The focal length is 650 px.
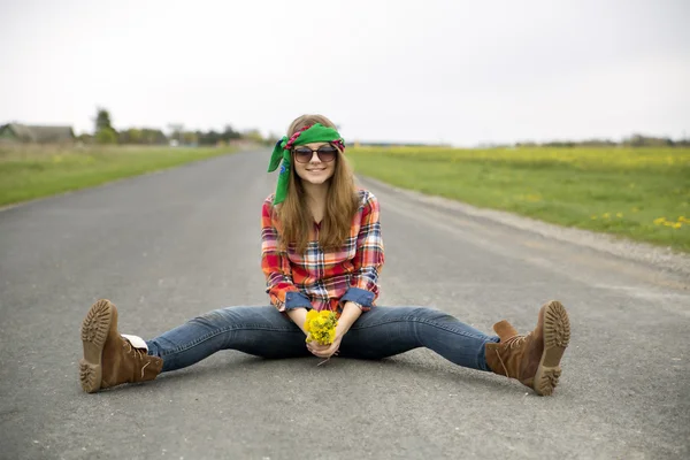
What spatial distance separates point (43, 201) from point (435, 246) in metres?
10.4

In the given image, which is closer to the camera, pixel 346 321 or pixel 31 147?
pixel 346 321

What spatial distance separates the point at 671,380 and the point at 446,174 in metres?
22.7

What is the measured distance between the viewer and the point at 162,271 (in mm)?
6902

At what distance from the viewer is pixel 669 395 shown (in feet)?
10.6

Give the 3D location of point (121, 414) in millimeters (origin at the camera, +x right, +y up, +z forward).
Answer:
(-1021, -843, 2984)

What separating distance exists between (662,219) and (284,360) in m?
9.37

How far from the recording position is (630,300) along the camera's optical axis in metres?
5.60

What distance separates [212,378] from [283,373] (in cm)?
38

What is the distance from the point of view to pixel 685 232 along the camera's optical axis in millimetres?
9367

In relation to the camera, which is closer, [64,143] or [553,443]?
[553,443]

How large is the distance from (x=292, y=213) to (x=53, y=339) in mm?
1985

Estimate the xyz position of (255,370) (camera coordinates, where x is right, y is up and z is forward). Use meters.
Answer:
(-0.49, -0.78, 3.62)

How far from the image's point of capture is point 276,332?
3.65 meters

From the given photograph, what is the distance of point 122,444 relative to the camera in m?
2.66

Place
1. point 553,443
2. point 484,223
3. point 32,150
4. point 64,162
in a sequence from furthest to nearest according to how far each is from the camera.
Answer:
point 32,150, point 64,162, point 484,223, point 553,443

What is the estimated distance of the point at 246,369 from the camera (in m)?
3.65

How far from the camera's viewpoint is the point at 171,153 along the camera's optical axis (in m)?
63.7

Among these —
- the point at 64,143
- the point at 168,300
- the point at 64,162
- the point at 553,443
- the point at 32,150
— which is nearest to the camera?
the point at 553,443

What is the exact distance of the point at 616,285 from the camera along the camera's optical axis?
6293mm

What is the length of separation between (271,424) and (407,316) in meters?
1.05

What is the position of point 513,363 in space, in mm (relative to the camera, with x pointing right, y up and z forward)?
(844, -671, 3273)

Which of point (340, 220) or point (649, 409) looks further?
point (340, 220)
